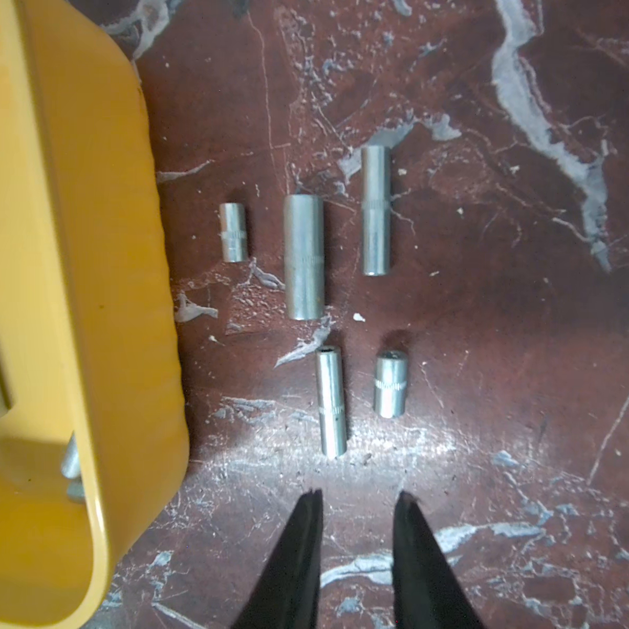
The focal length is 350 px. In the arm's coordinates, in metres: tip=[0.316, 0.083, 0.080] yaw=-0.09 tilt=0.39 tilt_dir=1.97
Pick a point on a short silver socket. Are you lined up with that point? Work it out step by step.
Short silver socket: at (391, 361)
Spot straight below the gripper: (382, 418)
Gap right in the picture ~ 0.004 m
Gap up in the picture ~ 0.024 m
Picture right, in the arm's axes = (cos(yaw), sin(yaw)) = (cos(-0.09), sin(-0.09)) = (0.996, -0.090)
Picture up, in the arm's axes = (-sin(yaw), cos(yaw)) = (0.090, 0.996)
Move = gap right * picture right + gap up * picture up = 0.004 * (0.996, -0.090) + 0.024 * (0.090, 0.996) = (0.006, 0.024) m
Target = tip + move = (0.316, 0.083) + (0.006, 0.024) = (0.322, 0.107) m
Distance to move = sqrt(0.006**2 + 0.024**2) = 0.025 m
Lined up (within 0.02 m)? 0.025 >= 0.02, so no
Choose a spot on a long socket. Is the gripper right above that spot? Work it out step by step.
Long socket: at (304, 208)
Spot straight below the gripper: (382, 418)
Gap right in the picture ~ -0.033 m
Gap up in the picture ~ 0.082 m
Picture right, in the arm's axes = (cos(yaw), sin(yaw)) = (cos(-0.09), sin(-0.09)) = (0.996, -0.090)
Picture up, in the arm's axes = (-sin(yaw), cos(yaw)) = (0.090, 0.996)
Move = gap right * picture right + gap up * picture up = -0.033 * (0.996, -0.090) + 0.082 * (0.090, 0.996) = (-0.025, 0.085) m
Target = tip + move = (0.316, 0.083) + (-0.025, 0.085) = (0.291, 0.168) m
Distance to move = sqrt((-0.025)**2 + 0.085**2) = 0.089 m
Lined up (within 0.02 m)? 0.089 >= 0.02, so no
